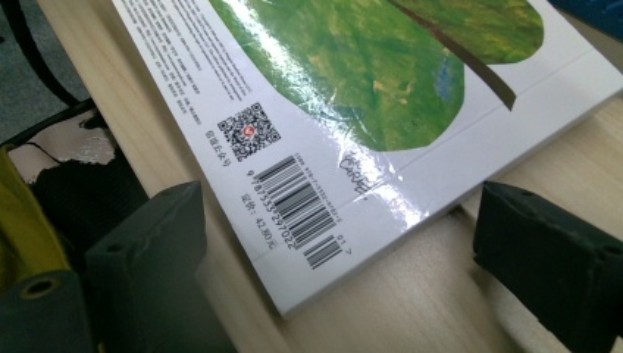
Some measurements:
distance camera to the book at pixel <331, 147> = 5 in
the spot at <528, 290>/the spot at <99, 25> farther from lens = the spot at <99, 25>
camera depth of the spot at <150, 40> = 5 in
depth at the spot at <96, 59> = 6 in
